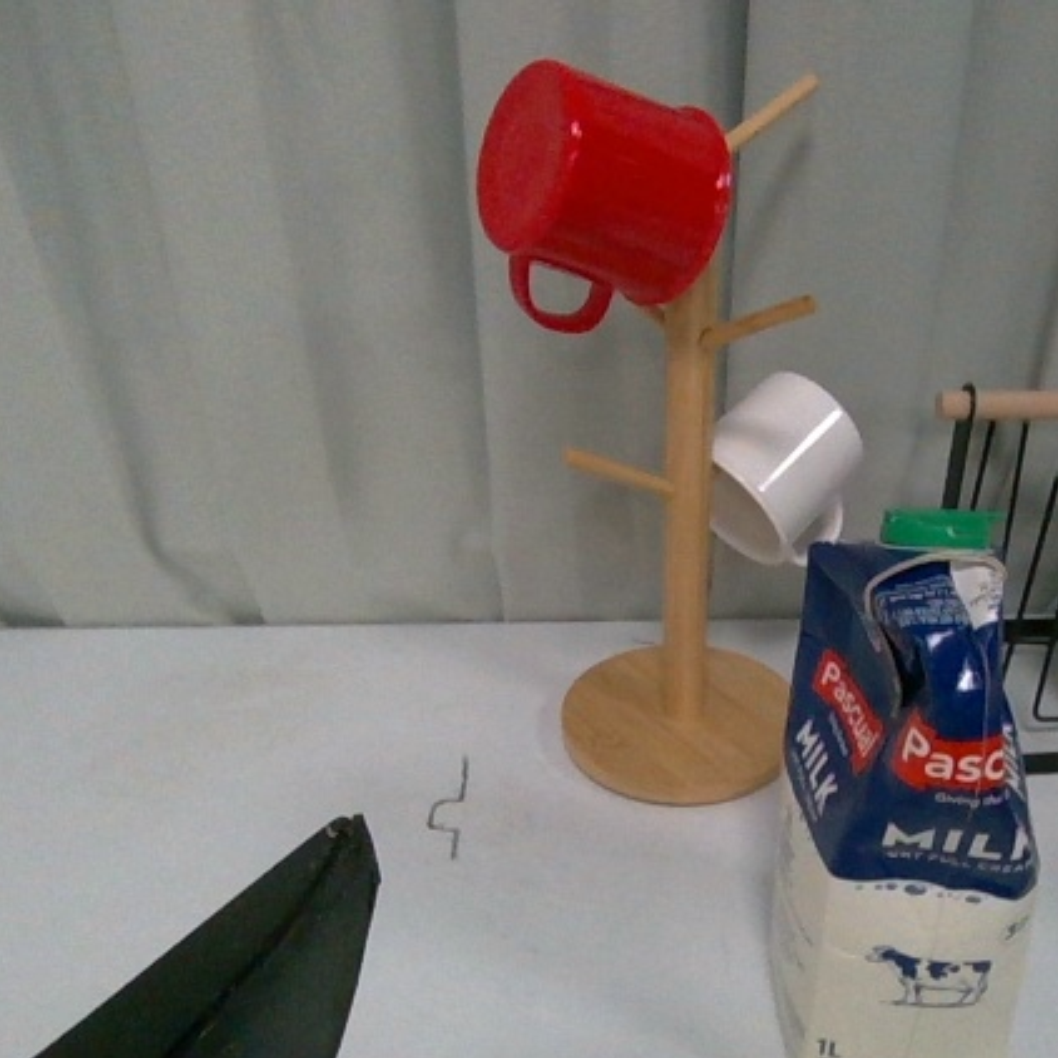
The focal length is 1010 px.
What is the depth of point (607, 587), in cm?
59.3
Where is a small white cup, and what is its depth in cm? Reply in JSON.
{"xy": [780, 465], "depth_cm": 45.2}
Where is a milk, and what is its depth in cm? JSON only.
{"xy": [908, 831], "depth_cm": 27.1}
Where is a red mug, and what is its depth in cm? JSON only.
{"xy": [600, 181], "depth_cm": 33.3}
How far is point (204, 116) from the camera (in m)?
0.43
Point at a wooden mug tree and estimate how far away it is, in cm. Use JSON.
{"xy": [683, 527], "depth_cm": 45.1}
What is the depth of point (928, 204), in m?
0.46
